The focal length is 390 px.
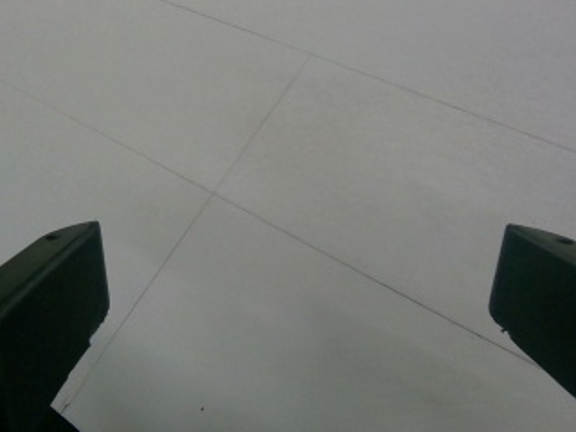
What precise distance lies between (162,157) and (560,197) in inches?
6.98

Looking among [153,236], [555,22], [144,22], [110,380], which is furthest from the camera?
[144,22]

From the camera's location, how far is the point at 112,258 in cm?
17.1

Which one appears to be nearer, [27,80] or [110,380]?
[110,380]

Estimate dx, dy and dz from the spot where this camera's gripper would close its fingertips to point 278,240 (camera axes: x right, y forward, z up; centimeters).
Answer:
(-0.5, 5.7, -0.4)

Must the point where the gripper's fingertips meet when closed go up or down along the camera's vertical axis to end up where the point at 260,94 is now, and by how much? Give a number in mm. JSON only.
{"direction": "up", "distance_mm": 69}

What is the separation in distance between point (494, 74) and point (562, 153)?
0.161 ft

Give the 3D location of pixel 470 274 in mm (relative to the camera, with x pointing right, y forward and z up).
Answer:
(72, 160, -23)

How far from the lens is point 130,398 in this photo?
14.9 cm

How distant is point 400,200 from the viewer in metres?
0.17

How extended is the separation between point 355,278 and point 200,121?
0.355 ft

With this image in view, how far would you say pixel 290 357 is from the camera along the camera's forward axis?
152 millimetres

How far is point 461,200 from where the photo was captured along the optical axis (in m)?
0.17

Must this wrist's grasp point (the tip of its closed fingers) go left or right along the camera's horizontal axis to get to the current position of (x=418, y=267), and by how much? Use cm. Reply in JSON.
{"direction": "right", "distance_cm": 5.2}

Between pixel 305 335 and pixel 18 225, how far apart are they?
14.6 cm

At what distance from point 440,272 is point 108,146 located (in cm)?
16.6

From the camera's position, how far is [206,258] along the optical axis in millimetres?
169

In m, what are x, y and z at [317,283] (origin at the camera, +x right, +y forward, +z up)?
(0.012, 0.162, -0.028)

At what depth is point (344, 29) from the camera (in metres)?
0.21

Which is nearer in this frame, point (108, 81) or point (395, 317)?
point (395, 317)

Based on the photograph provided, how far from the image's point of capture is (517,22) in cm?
20.7

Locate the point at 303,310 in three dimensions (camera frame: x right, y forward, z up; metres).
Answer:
(0.006, 0.158, -0.038)

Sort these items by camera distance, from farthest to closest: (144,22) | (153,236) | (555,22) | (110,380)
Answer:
(144,22) > (555,22) > (153,236) > (110,380)

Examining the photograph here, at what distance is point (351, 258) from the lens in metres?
0.17

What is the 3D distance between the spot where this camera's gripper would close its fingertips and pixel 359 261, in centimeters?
6.1

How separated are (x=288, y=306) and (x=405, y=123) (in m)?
0.10

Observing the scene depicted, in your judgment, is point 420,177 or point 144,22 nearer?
point 420,177
